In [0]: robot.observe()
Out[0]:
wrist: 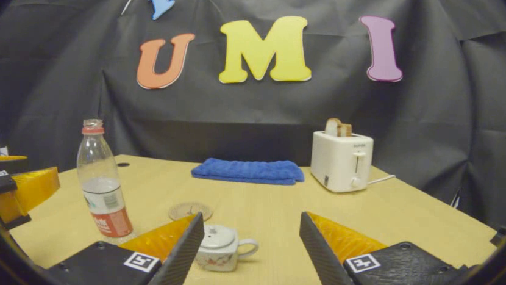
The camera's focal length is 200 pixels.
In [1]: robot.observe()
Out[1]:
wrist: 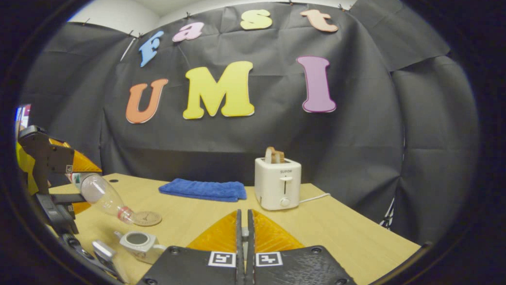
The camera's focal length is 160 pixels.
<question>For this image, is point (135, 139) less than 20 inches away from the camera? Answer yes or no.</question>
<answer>no</answer>
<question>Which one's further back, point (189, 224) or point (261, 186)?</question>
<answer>point (261, 186)</answer>
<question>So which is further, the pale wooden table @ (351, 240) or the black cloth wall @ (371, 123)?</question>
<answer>the black cloth wall</answer>
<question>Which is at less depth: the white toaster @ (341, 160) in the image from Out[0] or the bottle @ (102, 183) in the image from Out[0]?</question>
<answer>the bottle</answer>
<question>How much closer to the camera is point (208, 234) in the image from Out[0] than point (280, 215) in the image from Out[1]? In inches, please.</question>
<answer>8.1 inches</answer>
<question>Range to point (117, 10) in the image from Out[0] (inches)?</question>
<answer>around 32.6 inches</answer>
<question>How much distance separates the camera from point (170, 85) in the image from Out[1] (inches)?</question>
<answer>around 30.4 inches</answer>
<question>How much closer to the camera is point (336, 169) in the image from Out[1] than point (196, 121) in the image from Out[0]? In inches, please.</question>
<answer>7.3 inches</answer>
